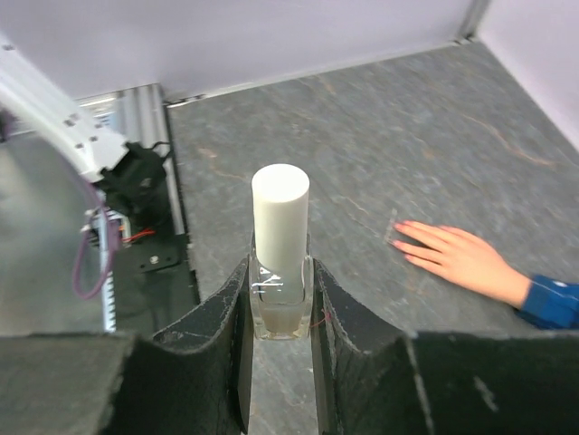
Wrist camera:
So how far away from us is the surface at (100, 176) in this picture in inches?
Around 16.6 in
what is distance between the surface at (181, 136) and the surface at (313, 115)
In inches, please.
Around 10.0 in
Which one's further back, the surface at (281, 208) or the surface at (158, 254)?
The surface at (158, 254)
Need depth of the surface at (313, 115) from the camera. In inches, please.
Around 26.8 in
Check which of the surface at (181, 136) and the surface at (427, 322) is farther from the camera.
The surface at (181, 136)
